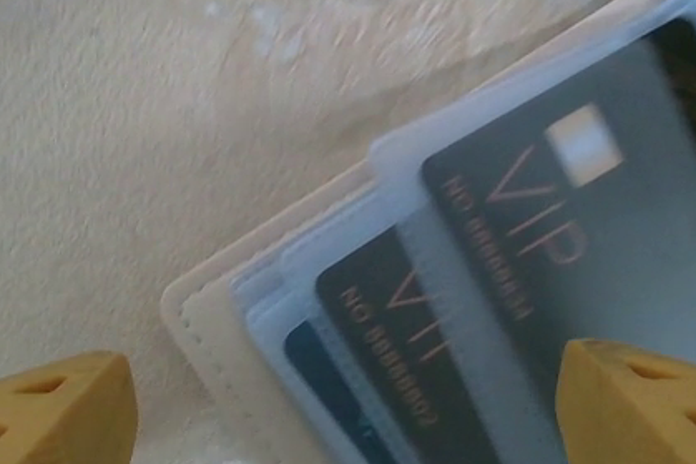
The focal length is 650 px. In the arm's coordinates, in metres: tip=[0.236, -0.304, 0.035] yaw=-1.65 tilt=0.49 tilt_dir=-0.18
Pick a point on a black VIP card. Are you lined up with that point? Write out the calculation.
Black VIP card: at (372, 298)
Where the gripper would land: (336, 344)
Error right in the image ≈ 0.006 m
Error up in the image ≈ 0.008 m
Image right, in the arm's axes = (cos(yaw), sin(yaw)) = (cos(-1.65), sin(-1.65)) = (-0.079, -0.997)
Image up, in the arm's axes = (-sin(yaw), cos(yaw)) = (0.997, -0.079)
Move = error right * image right + error up * image up = 0.006 * (-0.079, -0.997) + 0.008 * (0.997, -0.079) = (0.008, -0.007) m
Goal = tip + move = (0.236, -0.304) + (0.008, -0.007) = (0.244, -0.311) m
Distance to move = sqrt(0.008^2 + (-0.007)^2) = 0.011 m
Lined up (within 0.02 m)? 0.011 < 0.02, so yes
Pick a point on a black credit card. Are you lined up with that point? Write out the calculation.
Black credit card: at (303, 348)
Where the gripper would land: (336, 344)
Error right in the image ≈ -0.005 m
Error up in the image ≈ -0.001 m
Image right, in the arm's axes = (cos(yaw), sin(yaw)) = (cos(-1.65), sin(-1.65)) = (-0.079, -0.997)
Image up, in the arm's axes = (-sin(yaw), cos(yaw)) = (0.997, -0.079)
Move = error right * image right + error up * image up = -0.005 * (-0.079, -0.997) + (-0.001) * (0.997, -0.079) = (-0.001, 0.005) m
Goal = tip + move = (0.236, -0.304) + (-0.001, 0.005) = (0.235, -0.299) m
Distance to move = sqrt((-0.001)^2 + 0.005^2) = 0.005 m
Lined up (within 0.02 m)? 0.005 < 0.02, so yes
